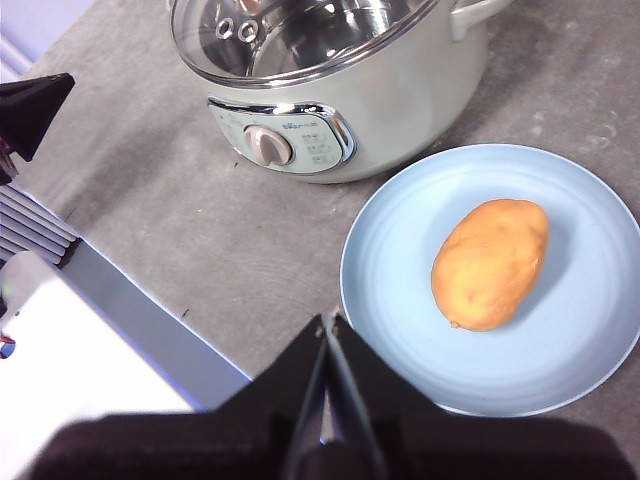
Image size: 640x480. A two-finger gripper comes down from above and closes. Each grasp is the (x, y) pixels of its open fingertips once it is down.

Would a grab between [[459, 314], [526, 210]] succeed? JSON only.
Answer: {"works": false, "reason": "slips"}

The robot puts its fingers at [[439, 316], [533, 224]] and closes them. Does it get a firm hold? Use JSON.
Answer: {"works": false, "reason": "finger_hits_object"}

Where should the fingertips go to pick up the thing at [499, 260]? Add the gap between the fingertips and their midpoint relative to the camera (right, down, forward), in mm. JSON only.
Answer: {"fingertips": [[440, 236], [547, 301]], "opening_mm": 81, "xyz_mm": [108, 19, 301]}

